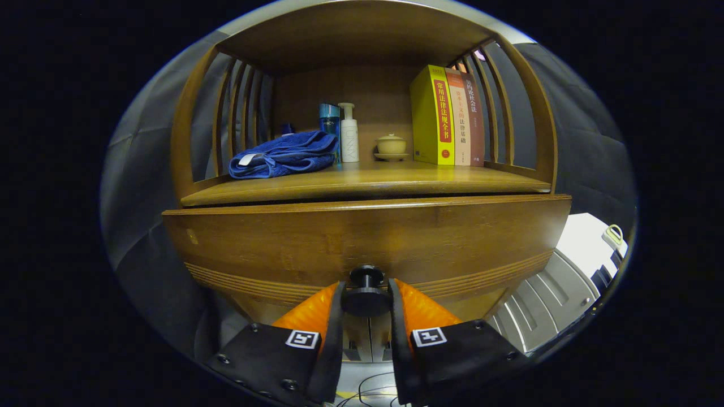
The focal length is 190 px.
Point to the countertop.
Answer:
[362,179]

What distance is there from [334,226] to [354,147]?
391 millimetres

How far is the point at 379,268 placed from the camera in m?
0.144

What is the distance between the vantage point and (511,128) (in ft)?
0.754

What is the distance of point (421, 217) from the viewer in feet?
0.427

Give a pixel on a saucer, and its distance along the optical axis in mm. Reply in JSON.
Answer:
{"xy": [391, 157], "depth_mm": 433}

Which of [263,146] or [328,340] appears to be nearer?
[328,340]

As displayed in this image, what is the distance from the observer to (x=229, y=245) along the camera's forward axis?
13.7cm

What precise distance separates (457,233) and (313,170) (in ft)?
0.775

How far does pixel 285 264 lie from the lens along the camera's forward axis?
0.469 ft

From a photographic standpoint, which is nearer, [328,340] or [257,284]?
[328,340]

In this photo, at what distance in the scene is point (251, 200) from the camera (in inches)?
6.13

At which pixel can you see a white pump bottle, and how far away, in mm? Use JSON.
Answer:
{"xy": [348, 135], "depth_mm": 445}

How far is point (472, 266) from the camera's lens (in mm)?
149

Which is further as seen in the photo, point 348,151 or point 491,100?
point 348,151

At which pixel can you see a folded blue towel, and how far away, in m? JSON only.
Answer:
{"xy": [286, 155], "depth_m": 0.249}

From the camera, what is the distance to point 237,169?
0.875 feet

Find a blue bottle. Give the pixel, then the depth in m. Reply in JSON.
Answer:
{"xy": [330, 121], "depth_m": 0.416}

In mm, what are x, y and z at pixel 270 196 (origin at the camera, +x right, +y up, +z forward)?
(-90, 15, 155)

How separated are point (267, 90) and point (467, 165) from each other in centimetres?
63.7

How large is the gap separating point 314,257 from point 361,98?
533 mm

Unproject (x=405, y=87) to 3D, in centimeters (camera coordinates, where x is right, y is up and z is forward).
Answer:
(11.9, 43.5, 44.1)

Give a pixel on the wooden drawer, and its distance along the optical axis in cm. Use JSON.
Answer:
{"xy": [367, 238], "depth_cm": 13.5}
